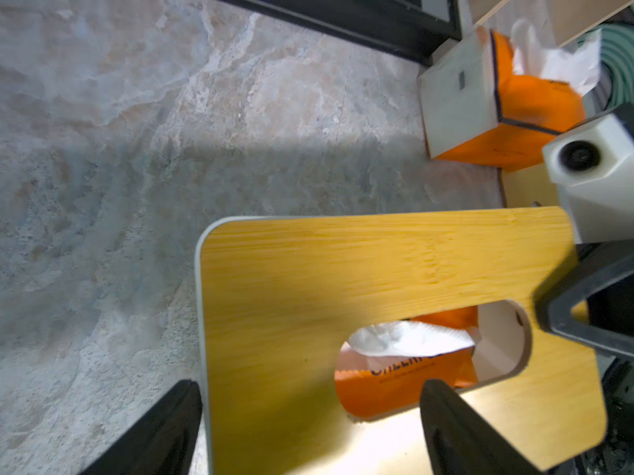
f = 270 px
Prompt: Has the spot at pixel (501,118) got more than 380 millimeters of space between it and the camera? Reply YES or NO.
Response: NO

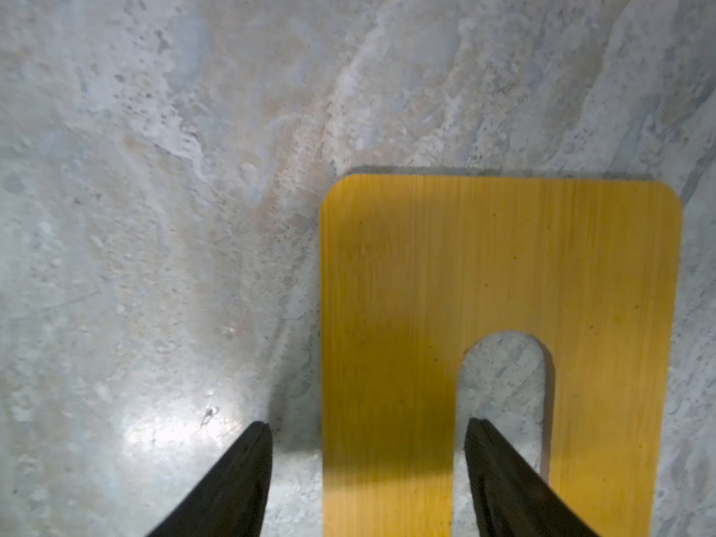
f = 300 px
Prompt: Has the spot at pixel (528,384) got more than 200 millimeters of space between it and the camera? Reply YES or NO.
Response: NO

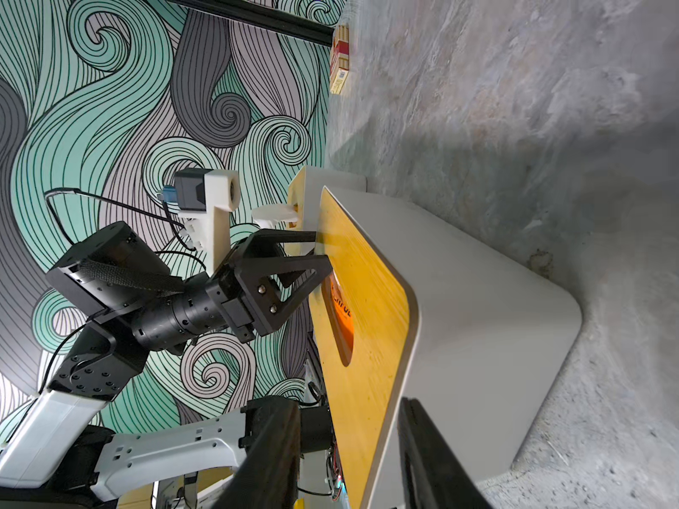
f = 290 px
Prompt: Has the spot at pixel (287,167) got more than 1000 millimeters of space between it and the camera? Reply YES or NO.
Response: NO

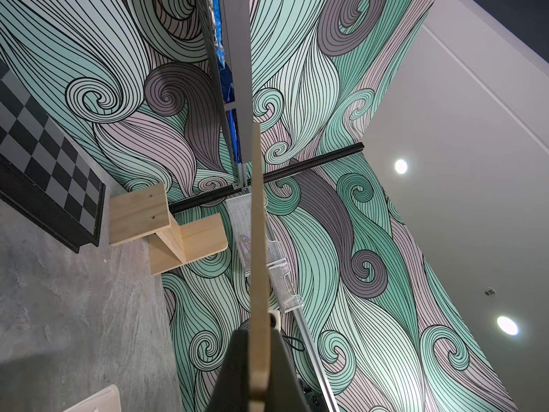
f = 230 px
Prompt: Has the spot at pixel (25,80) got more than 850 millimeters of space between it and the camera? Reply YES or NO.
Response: NO

